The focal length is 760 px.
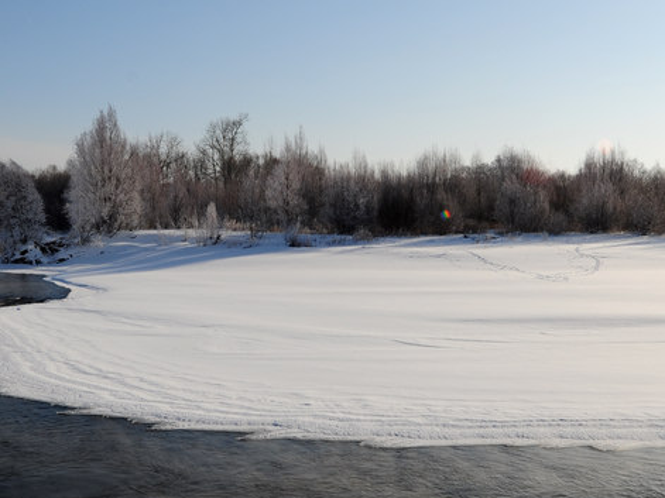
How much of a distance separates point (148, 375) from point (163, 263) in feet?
61.8

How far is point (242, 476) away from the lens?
6087 millimetres

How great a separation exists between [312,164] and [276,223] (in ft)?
15.3

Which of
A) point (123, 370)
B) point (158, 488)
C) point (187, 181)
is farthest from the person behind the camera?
point (187, 181)

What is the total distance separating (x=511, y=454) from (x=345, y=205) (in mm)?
28868

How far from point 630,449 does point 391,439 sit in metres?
2.07

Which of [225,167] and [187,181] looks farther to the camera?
[225,167]

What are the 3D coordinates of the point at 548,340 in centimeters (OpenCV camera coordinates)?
(303, 133, 1126)

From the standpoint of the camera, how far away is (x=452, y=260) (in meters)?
24.4

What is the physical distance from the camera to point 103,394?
8.61 meters

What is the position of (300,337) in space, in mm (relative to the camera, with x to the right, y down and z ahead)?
(-513, 1356, 11566)

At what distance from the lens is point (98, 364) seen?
10032 mm

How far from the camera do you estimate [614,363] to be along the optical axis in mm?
9883

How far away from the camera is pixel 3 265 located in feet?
106

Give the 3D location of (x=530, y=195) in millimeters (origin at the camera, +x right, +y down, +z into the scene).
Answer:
(7913, -2121, 32556)

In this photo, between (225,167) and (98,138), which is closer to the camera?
(98,138)

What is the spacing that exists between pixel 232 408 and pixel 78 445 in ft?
5.61

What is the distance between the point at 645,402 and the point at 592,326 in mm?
4424

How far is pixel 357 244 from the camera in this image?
29.5 m

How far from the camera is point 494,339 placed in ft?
37.0

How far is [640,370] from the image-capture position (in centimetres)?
952

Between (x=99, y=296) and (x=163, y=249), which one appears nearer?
(x=99, y=296)

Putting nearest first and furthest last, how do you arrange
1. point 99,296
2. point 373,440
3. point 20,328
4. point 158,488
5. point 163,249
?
point 158,488 → point 373,440 → point 20,328 → point 99,296 → point 163,249
